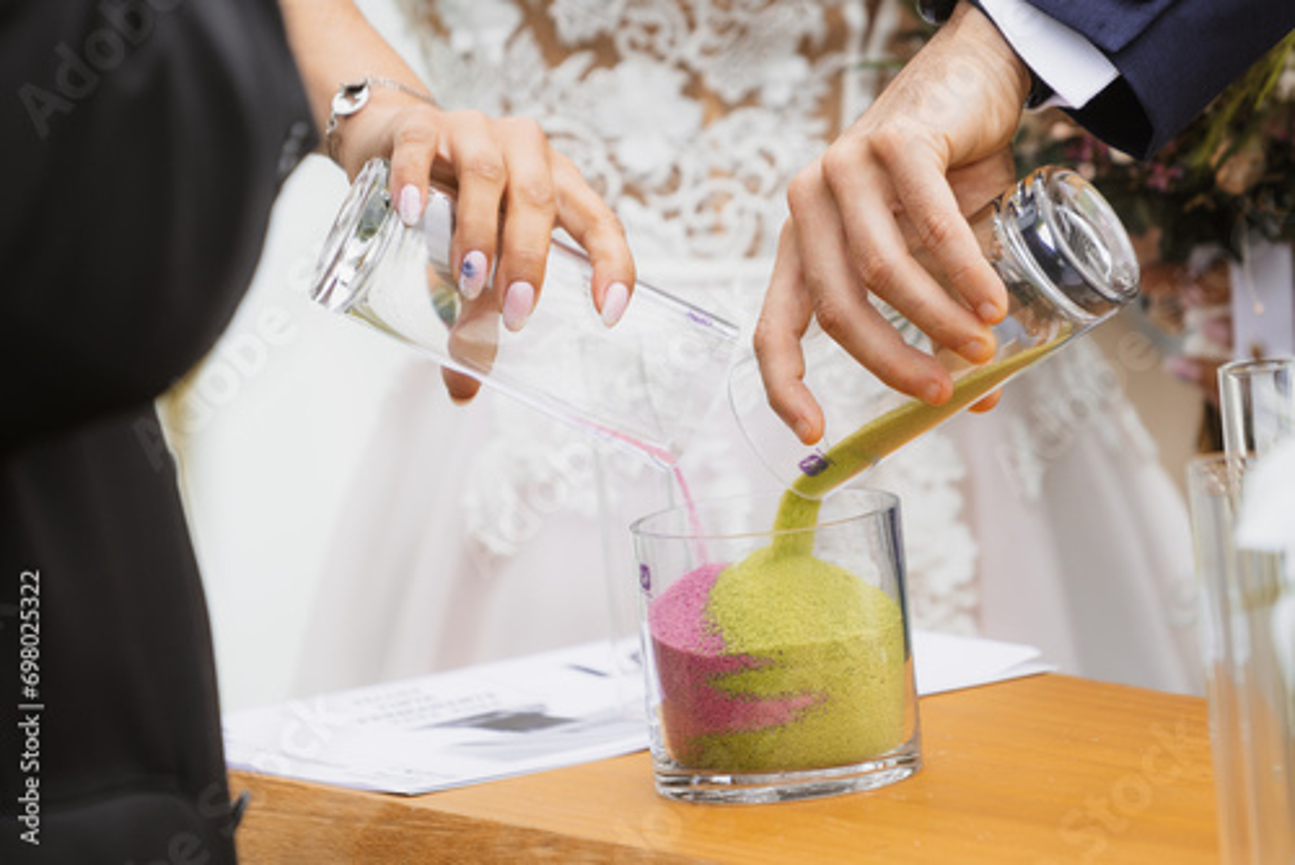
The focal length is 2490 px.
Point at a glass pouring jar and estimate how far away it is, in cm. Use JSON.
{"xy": [550, 348], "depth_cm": 88.1}
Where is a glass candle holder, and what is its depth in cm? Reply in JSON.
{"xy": [778, 648], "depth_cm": 81.8}
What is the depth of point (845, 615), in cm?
82.5
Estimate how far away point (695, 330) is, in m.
0.886
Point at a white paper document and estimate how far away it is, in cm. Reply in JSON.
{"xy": [514, 718], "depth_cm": 97.3}
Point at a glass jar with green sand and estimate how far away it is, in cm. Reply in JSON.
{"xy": [1042, 319], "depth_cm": 80.6}
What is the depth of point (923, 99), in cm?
94.5
